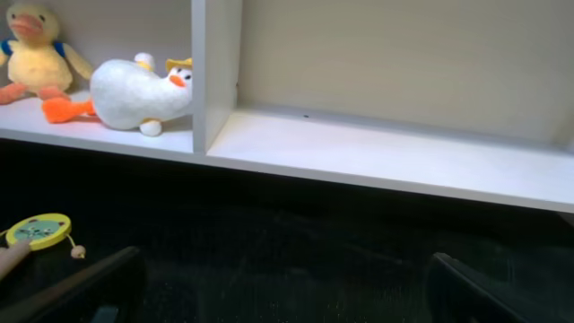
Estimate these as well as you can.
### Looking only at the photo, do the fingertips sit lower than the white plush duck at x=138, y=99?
yes

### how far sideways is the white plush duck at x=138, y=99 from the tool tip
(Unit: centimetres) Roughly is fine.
left: 16cm

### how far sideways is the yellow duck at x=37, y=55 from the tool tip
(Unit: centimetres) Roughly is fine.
left: 32cm

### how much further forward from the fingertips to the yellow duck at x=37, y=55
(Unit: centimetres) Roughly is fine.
31cm

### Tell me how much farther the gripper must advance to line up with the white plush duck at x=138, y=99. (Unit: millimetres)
229mm

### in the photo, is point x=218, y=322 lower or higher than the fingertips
lower

